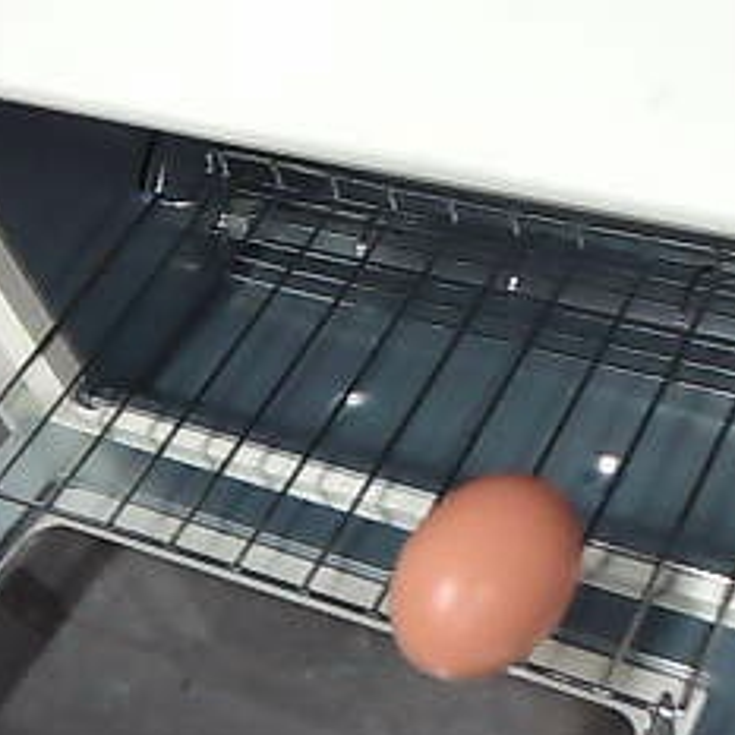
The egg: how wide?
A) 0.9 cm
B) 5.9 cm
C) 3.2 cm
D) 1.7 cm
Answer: B) 5.9 cm
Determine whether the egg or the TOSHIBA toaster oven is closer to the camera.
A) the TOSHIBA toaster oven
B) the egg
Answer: A) the TOSHIBA toaster oven
